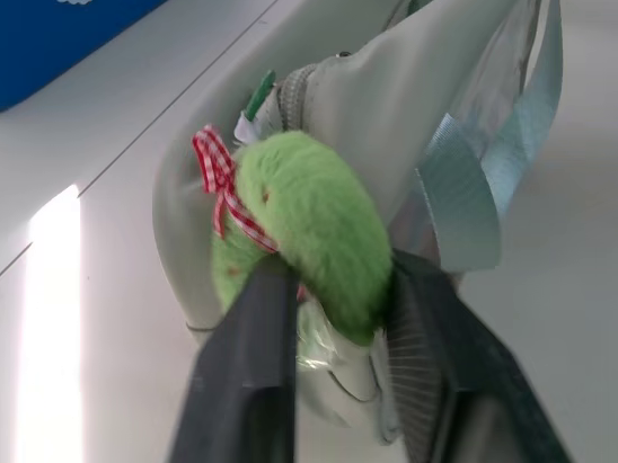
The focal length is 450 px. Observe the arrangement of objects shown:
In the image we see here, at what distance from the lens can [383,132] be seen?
110 millimetres

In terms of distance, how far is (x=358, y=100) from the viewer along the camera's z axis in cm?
11.4

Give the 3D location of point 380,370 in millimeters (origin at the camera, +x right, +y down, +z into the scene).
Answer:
(15, 29, 93)

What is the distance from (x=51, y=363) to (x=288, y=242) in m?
0.215

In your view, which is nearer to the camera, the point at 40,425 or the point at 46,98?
the point at 40,425

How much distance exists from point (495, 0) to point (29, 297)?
280 millimetres

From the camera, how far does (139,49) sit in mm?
418

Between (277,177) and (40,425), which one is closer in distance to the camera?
(277,177)

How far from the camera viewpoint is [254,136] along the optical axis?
0.378 feet

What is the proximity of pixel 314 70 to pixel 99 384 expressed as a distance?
0.650 ft

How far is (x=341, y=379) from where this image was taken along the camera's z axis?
96 mm

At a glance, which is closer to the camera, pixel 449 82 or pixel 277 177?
pixel 277 177

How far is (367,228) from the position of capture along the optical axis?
8.4 centimetres

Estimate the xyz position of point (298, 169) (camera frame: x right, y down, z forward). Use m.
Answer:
(-0.002, -0.012, 0.086)

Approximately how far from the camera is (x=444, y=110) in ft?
0.392

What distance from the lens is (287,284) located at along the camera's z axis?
7.4cm

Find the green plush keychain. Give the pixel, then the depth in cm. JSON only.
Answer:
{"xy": [315, 223], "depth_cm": 8.2}

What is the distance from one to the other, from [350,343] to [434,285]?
0.070 feet
